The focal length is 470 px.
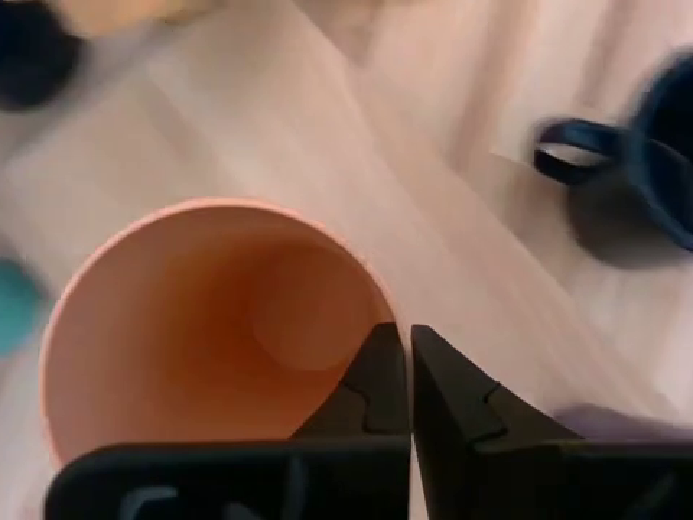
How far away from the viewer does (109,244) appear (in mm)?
98

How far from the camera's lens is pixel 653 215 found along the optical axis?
7.89 inches

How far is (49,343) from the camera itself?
0.09m

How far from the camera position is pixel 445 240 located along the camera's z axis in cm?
25.2

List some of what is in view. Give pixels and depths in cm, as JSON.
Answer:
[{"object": "small cup", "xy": [223, 340], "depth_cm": 15.7}]

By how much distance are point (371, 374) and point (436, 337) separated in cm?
2.5

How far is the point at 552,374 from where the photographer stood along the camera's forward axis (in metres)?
0.25

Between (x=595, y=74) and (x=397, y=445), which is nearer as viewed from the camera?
(x=397, y=445)

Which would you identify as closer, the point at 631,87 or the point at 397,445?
the point at 397,445

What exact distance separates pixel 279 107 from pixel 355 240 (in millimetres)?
88

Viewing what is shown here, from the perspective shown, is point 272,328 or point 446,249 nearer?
point 272,328

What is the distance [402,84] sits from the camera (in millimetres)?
303

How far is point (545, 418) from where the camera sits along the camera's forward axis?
6.3cm

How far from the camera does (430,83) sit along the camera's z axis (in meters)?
0.30

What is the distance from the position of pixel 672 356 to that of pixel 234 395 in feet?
0.87

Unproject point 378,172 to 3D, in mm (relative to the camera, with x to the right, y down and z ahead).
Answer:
(18, -49, 258)

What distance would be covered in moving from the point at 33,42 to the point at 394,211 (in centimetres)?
22.4

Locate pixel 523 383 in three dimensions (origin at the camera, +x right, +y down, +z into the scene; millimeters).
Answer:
(96, 67, 245)
